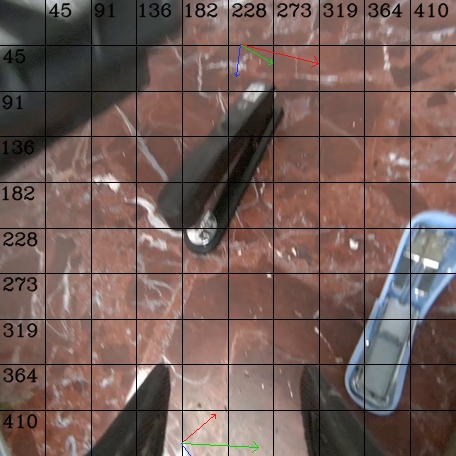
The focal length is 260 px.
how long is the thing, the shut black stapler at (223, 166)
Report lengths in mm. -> 140
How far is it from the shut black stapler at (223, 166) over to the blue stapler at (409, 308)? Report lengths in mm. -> 150
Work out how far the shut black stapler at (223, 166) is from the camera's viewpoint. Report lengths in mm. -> 198
